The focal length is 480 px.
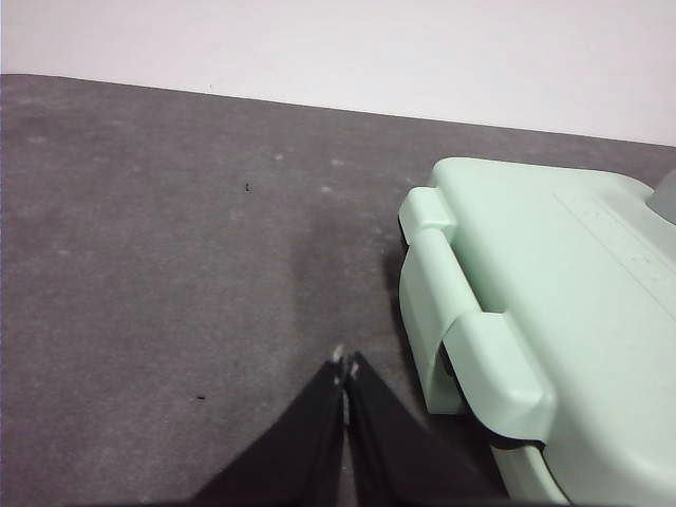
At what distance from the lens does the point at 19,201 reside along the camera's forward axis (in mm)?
379

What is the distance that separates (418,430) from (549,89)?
2.431ft

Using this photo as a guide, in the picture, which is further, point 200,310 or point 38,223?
point 38,223

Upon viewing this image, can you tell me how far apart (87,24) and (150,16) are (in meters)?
0.081

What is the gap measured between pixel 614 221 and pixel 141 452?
285 millimetres

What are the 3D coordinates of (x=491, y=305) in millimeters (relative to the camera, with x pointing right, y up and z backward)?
(69, -24, -226)

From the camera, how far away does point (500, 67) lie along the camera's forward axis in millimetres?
684

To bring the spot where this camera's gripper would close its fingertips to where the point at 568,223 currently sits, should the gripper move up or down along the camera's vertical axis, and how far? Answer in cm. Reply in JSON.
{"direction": "up", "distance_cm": 4.7}

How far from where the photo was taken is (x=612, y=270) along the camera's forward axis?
0.239 meters

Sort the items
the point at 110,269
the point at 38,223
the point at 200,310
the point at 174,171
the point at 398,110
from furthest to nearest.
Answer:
the point at 398,110 → the point at 174,171 → the point at 38,223 → the point at 110,269 → the point at 200,310

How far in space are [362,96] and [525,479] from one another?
596mm

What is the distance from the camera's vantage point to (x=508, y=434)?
186 millimetres

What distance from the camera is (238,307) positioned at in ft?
1.026

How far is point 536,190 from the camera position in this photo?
1.031ft

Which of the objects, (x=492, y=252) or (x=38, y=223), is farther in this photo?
(x=38, y=223)

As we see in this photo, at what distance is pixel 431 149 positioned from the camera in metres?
0.611

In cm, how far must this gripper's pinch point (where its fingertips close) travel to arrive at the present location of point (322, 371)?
1.6

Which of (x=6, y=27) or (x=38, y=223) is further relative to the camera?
(x=6, y=27)

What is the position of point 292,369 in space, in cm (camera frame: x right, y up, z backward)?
(-3.1, -6.6, -27.6)

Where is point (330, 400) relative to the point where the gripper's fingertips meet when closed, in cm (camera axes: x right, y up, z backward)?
(-0.4, 0.1, 2.9)

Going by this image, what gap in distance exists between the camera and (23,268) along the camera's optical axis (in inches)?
12.38

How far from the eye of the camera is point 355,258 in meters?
0.379

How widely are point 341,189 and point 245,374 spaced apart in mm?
253

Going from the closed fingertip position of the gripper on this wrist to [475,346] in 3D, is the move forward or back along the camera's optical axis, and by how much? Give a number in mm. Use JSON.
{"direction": "forward", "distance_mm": 76}

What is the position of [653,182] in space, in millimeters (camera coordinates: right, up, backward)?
(394, 92, -619)

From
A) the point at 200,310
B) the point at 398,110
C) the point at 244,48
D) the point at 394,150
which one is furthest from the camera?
the point at 398,110

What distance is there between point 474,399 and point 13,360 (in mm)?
236
